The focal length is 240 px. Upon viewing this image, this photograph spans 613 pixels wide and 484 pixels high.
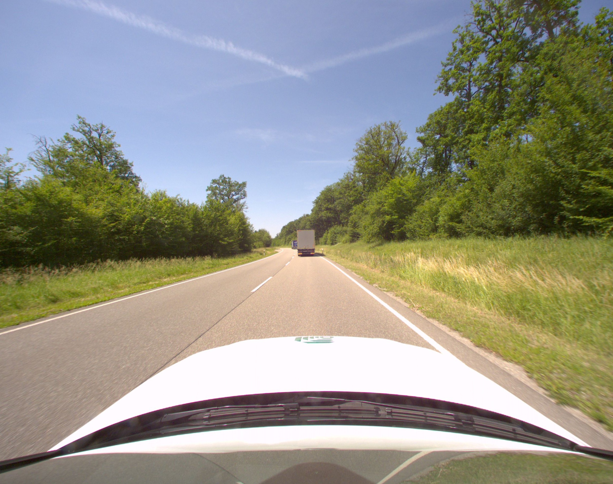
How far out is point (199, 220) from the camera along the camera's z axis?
3111cm

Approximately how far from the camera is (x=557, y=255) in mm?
6907

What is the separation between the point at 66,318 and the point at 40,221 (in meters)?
12.2

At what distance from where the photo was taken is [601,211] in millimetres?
8973

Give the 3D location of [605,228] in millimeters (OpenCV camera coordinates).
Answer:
(9518, -409, 7463)

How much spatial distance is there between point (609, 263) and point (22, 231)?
2499cm

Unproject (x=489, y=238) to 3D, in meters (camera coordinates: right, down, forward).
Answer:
(9.56, -0.16, 12.36)

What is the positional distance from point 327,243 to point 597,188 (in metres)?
70.4

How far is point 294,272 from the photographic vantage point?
14.4 m

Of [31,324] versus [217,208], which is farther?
[217,208]

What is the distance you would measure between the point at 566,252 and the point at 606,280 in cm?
238

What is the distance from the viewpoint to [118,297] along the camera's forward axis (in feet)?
26.1

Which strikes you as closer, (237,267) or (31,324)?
(31,324)

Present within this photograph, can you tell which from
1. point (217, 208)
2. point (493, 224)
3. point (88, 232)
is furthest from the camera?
point (217, 208)

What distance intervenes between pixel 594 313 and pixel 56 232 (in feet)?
69.2

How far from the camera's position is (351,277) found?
11577mm

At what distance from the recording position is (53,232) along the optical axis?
13.5m

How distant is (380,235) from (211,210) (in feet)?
76.9

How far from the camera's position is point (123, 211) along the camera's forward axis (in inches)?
731

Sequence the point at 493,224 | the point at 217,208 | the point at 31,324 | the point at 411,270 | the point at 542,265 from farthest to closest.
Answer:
1. the point at 217,208
2. the point at 493,224
3. the point at 411,270
4. the point at 542,265
5. the point at 31,324

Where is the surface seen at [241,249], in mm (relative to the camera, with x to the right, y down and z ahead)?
(-12927, 1518, 48671)

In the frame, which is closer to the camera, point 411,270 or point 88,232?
point 411,270

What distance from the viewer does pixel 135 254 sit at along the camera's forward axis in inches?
792
